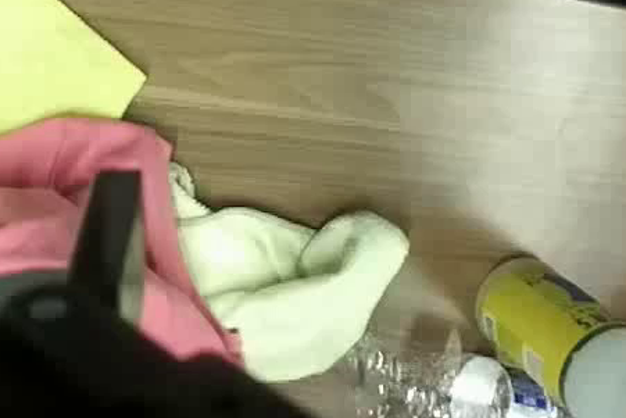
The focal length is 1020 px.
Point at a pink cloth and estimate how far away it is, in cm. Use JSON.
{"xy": [9, 182], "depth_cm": 59.5}
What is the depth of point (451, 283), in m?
0.72
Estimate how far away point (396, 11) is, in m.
0.66
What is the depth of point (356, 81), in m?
0.66
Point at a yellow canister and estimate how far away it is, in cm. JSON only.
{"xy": [539, 317], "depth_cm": 67.4}
